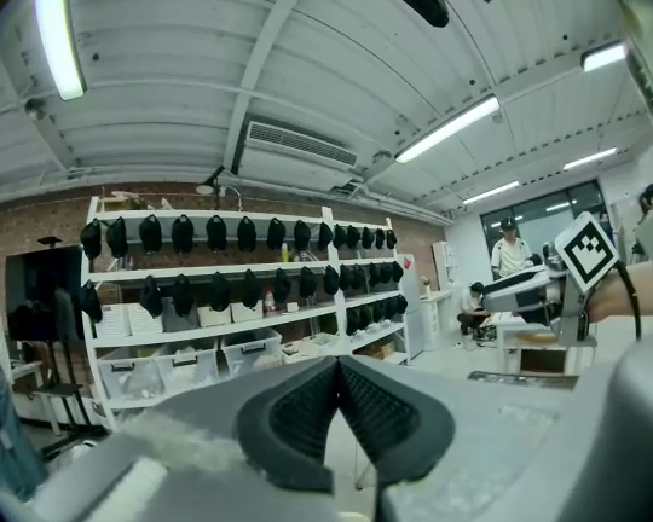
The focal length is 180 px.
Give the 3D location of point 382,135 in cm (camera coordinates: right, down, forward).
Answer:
(66.0, -150.6, 188.7)

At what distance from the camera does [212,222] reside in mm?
1164

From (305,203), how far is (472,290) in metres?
3.06

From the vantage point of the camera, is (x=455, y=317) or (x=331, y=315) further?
(x=455, y=317)

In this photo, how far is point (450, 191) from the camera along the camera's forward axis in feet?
9.98

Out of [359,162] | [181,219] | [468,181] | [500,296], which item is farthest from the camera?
[468,181]

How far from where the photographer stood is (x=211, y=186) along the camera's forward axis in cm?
138.9

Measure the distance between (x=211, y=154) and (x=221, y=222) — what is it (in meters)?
1.31

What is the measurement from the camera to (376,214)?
3236mm

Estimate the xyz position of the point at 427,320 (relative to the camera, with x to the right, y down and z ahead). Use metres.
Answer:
(1.672, 0.991, 2.694)

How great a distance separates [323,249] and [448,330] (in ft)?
9.75

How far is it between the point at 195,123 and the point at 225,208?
0.94 meters

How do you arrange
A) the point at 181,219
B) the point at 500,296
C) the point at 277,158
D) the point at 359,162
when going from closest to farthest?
the point at 500,296
the point at 181,219
the point at 277,158
the point at 359,162

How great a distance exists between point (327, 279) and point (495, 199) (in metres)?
5.20

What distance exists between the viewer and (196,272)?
3.612 feet

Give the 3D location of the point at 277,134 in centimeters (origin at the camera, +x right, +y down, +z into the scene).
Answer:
(-46.6, -119.3, 150.3)

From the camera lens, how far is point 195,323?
110.5 centimetres

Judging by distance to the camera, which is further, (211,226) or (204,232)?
(204,232)

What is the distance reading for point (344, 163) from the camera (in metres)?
1.97

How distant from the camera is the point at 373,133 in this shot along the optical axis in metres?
1.85

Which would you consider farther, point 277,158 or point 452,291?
point 452,291

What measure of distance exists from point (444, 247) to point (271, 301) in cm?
422.9

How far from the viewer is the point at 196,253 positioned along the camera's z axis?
163.7cm
